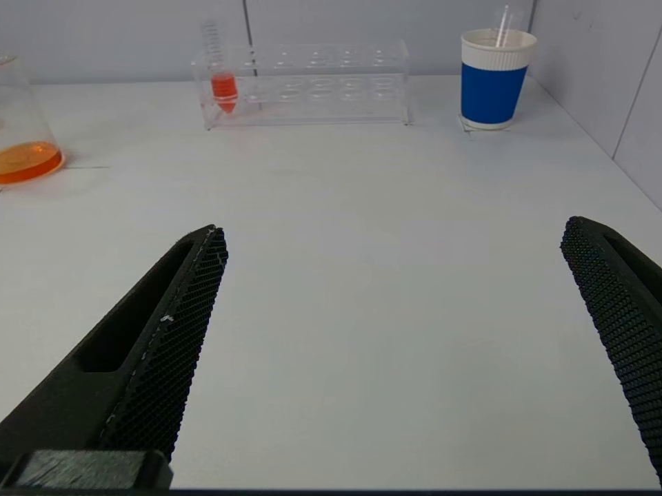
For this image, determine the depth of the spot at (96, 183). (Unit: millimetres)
About 447 mm from the camera.

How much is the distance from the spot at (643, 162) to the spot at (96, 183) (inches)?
I get 20.1 in.

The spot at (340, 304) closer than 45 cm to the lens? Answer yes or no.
yes

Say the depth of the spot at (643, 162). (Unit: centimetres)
Around 38.4 cm.

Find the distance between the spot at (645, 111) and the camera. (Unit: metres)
Maybe 0.380 m.

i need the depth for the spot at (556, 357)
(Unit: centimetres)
Looks like 25.2 cm.

